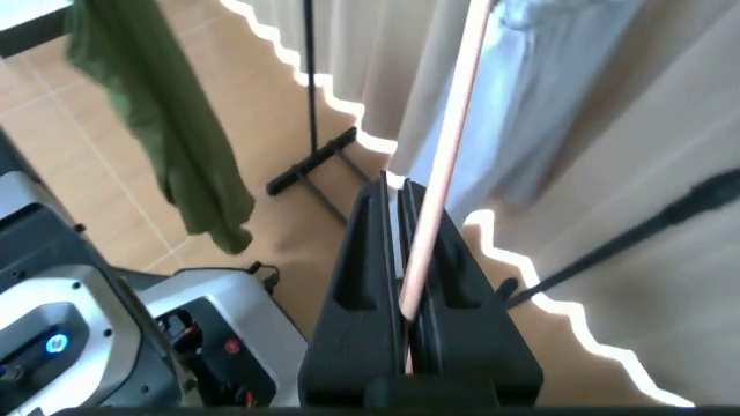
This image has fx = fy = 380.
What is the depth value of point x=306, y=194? 126 centimetres
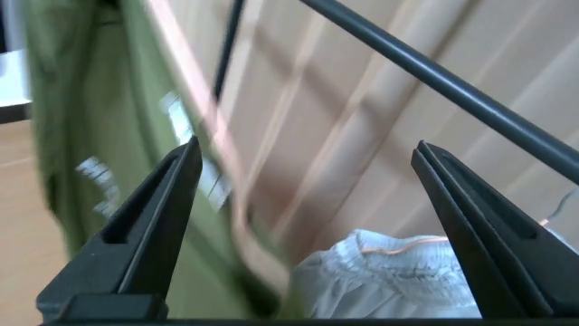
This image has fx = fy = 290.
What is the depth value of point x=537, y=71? 35 centimetres
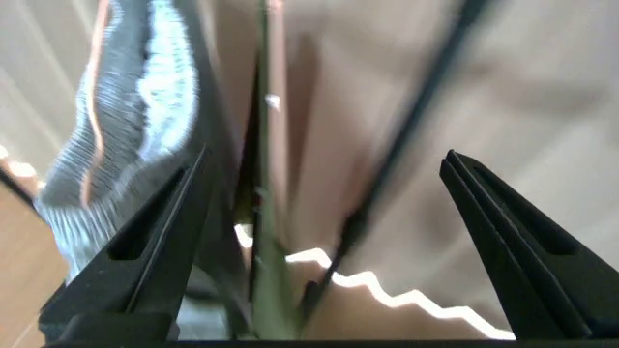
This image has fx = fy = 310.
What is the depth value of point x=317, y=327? 97 centimetres
